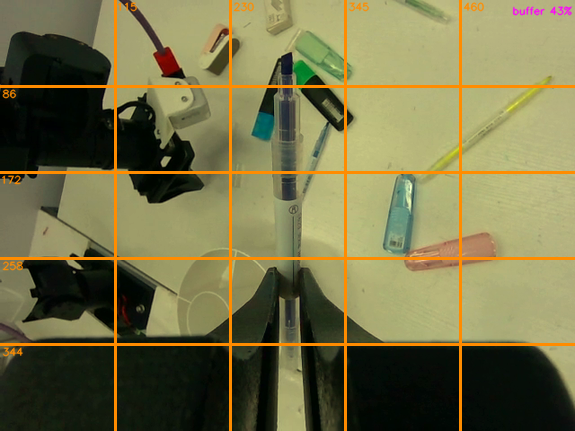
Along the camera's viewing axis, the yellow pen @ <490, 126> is 33.8 cm out.
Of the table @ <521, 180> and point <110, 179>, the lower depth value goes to the table @ <521, 180>.
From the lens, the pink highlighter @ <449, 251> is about 34.5 cm away.
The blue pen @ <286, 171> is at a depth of 11.4 cm.
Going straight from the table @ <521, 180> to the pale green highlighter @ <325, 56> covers 25.3 cm.
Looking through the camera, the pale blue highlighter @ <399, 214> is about 37.0 cm away.
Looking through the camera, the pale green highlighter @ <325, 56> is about 41.8 cm away.
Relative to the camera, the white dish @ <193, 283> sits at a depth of 42.5 cm.
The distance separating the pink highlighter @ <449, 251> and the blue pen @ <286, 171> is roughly 28.2 cm.
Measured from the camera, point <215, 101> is 51.7 cm away.
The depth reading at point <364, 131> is 40.4 cm.
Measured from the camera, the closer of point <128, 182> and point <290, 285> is point <290, 285>.
